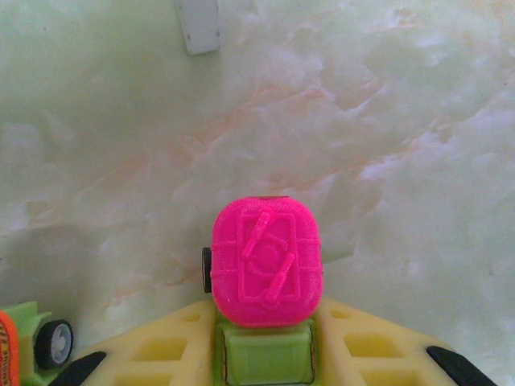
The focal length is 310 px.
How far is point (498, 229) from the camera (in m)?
0.113
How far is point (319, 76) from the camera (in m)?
0.119
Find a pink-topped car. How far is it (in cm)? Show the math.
Pixel: (267, 281)
Opposite edges: (261, 197), (265, 327)
Size in pixels = sqrt((265 - 261)^2 + (327 - 197)^2) = 130 px
Actual size: about 2.8 cm
Distance from the camera = focal length * actual size / size in pixels = 310 * 2.8 / 130 = 6.7 cm
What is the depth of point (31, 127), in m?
0.107
